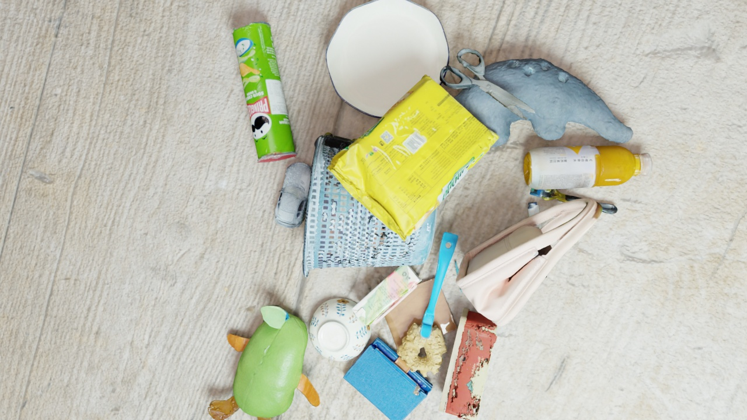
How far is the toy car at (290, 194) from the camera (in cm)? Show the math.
Edges: (301, 162), (285, 226)
Physical size parallel to the image plane ≈ 11.9 cm
Size in the image = √((301 - 285)² + (226 - 162)²) = 66 px
Focal length ≈ 540 px
Distance from the camera = focal length · physical size / size in the image = 540 · 11.9 / 66 = 97.4 cm
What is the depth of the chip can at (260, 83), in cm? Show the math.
Edges: (249, 24), (278, 160)
Physical size parallel to the image plane ≈ 24.5 cm
Size in the image = √((278 - 249)² + (160 - 24)²) = 139 px
Distance from the camera = focal length · physical size / size in the image = 540 · 24.5 / 139 = 95.2 cm
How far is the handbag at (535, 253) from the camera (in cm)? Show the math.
Edges: (589, 198), (486, 318)
Physical size parallel to the image plane ≈ 24.1 cm
Size in the image = √((589 - 486)² + (318 - 198)²) = 158 px
Distance from the camera = focal length · physical size / size in the image = 540 · 24.1 / 158 = 82.4 cm
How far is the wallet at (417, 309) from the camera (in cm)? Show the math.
Edges: (388, 326), (447, 302)
Physical size parallel to the image plane ≈ 11.3 cm
Size in the image = √((447 - 388)² + (326 - 302)²) = 64 px
Distance from the camera = focal length · physical size / size in the image = 540 · 11.3 / 64 = 95.3 cm
